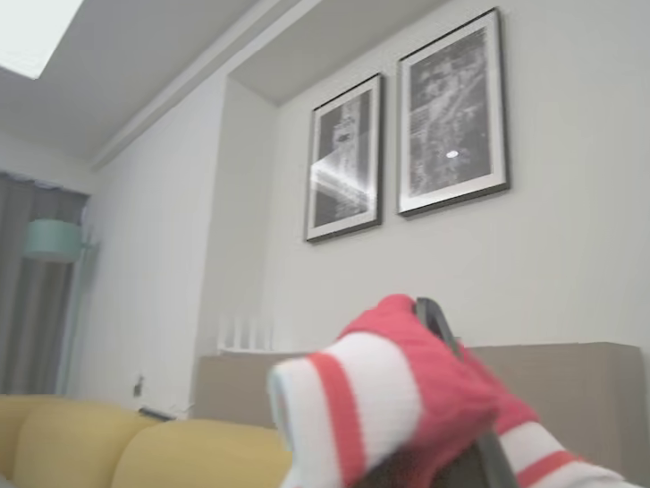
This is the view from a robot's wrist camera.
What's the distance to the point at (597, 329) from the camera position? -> 0.93 m.
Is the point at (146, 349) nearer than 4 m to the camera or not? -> yes
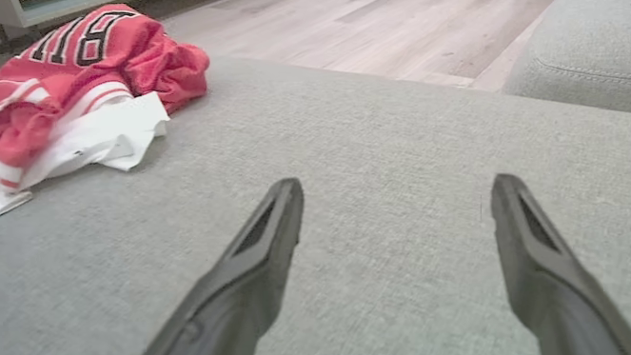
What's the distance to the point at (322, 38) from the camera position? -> 1.67 m.
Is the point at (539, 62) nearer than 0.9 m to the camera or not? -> yes
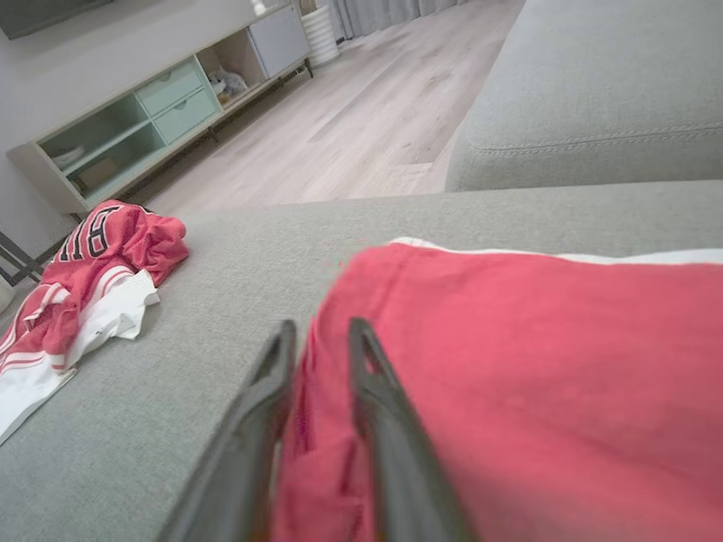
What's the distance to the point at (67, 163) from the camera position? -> 1.67 m.
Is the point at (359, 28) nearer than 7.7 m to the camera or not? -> yes
